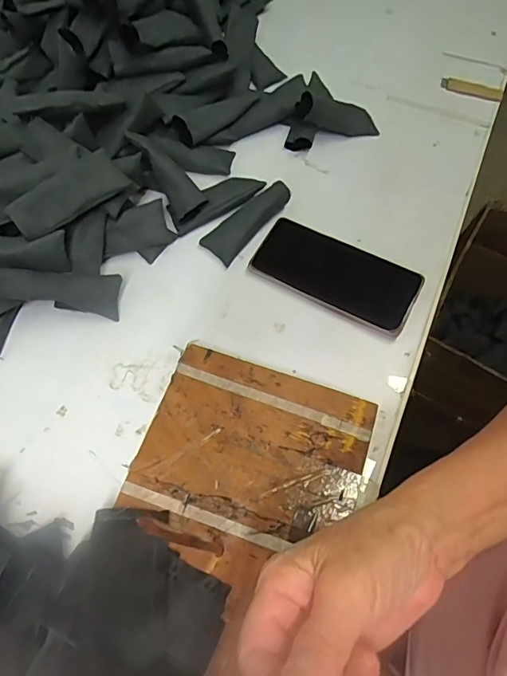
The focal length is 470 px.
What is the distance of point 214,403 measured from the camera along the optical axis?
40.6cm

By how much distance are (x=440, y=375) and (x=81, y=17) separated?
67.9cm

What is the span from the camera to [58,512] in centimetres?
38.0

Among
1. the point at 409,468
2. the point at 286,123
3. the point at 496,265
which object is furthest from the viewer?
the point at 496,265

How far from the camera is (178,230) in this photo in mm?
496

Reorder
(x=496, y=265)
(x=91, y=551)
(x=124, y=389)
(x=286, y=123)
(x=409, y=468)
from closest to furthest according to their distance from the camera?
(x=91, y=551), (x=124, y=389), (x=286, y=123), (x=409, y=468), (x=496, y=265)

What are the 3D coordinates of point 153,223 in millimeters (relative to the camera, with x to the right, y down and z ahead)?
(-100, -114, 472)

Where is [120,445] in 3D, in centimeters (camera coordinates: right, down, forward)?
(-11.3, 9.1, 40.2)

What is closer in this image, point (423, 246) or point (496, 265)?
point (423, 246)

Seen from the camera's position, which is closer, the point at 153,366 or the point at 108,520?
the point at 108,520

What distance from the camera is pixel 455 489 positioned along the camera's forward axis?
0.247 m

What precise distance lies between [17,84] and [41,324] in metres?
0.288

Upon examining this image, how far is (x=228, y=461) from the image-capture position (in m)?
0.384

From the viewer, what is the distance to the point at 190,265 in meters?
0.485

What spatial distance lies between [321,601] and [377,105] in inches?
22.42

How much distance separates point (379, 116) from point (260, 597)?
551mm

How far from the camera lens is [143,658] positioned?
1.019ft

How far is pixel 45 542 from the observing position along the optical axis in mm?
354

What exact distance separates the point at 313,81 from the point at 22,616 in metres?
0.611

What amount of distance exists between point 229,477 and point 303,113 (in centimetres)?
40.2

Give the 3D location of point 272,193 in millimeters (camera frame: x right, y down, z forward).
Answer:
(20, -153, 499)

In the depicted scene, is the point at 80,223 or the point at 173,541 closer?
the point at 173,541

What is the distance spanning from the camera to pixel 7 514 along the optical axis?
37.7cm
